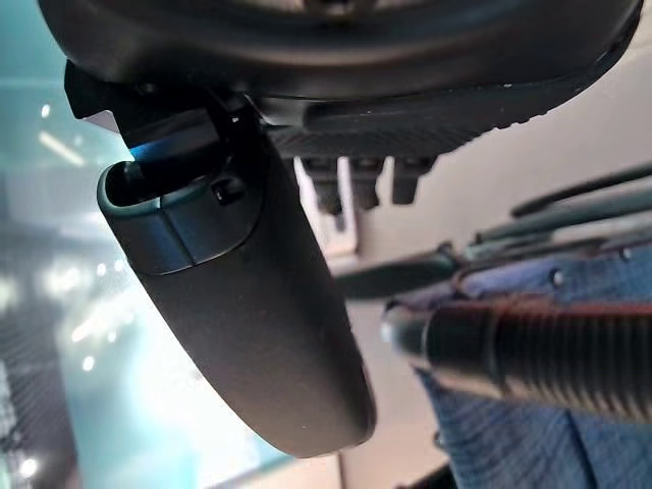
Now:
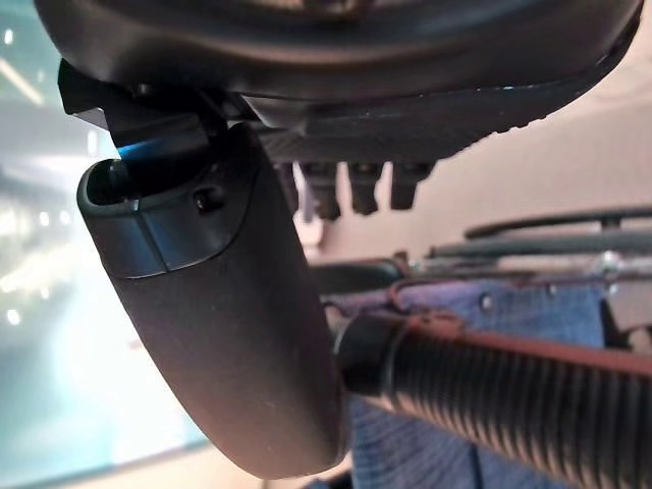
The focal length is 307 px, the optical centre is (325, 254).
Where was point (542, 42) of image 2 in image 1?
on the gripper
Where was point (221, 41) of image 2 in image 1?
on the gripper
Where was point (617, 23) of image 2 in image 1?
on the gripper
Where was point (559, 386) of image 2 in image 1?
out of view
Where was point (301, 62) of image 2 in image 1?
on the gripper
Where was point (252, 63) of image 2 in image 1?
on the gripper
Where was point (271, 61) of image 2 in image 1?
on the gripper
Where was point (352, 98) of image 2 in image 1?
on the gripper
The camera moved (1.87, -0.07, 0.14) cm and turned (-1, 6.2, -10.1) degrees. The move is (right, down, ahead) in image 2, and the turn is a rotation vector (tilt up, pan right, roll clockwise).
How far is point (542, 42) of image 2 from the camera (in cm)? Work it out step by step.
Same point in image 1: it moves with the camera, so can't triangulate
Depth ≈ 4.7 cm
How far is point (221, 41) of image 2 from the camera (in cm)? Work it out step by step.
Same point in image 1: it moves with the camera, so can't triangulate
Depth ≈ 4.2 cm
